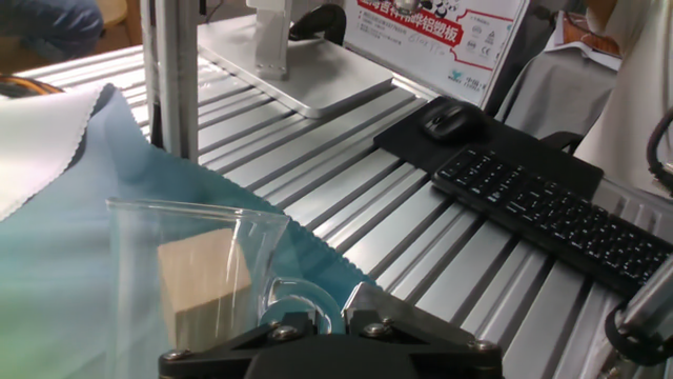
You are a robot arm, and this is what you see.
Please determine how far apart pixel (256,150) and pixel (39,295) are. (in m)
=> 0.265 m
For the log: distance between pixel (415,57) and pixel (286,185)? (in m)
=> 2.658 m
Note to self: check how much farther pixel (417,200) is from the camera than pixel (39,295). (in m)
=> 0.182 m
